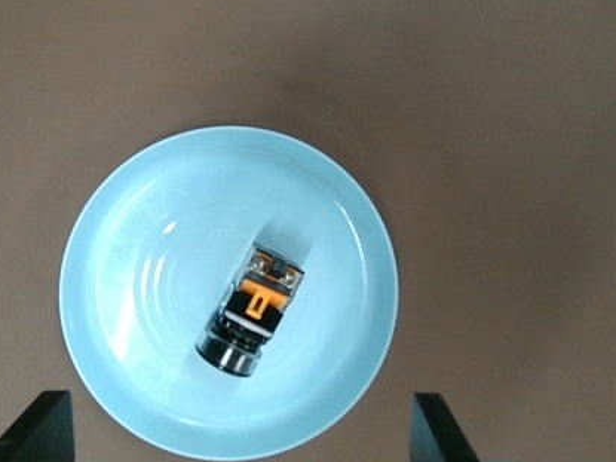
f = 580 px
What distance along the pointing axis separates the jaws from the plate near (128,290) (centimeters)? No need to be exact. 16 centimeters
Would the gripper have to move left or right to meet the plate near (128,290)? left
